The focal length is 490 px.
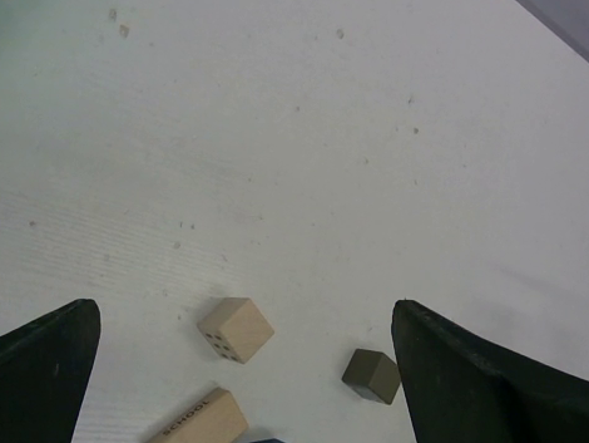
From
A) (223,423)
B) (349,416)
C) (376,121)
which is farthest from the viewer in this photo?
(376,121)

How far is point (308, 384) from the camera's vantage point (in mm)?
351

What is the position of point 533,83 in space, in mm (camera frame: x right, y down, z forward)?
(269, -155, 574)

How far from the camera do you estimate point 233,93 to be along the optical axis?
0.34 m

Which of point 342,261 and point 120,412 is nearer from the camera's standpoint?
point 120,412

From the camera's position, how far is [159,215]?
303 mm

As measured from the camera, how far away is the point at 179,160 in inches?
12.39

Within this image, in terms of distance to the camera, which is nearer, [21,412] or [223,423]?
[21,412]

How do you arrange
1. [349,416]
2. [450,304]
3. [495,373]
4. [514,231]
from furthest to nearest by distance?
[514,231], [450,304], [349,416], [495,373]

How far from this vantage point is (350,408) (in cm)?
37.0

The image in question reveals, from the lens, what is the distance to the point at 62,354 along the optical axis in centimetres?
11.8

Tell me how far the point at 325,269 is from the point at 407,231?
0.10m

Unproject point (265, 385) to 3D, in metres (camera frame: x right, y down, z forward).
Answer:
(-0.020, 0.113, 0.330)

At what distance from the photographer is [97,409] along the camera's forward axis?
0.27 metres

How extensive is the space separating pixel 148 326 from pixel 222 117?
0.15m

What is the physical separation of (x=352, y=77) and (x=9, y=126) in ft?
0.86

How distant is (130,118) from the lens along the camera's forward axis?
0.30 metres

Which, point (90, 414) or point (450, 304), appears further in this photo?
point (450, 304)

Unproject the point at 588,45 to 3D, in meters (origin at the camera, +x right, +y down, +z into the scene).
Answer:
(0.383, -0.228, 0.670)

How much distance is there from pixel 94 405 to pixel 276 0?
30.9 cm

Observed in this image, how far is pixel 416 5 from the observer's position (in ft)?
1.55

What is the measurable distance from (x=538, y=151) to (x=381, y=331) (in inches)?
12.26

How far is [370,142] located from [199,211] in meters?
0.17
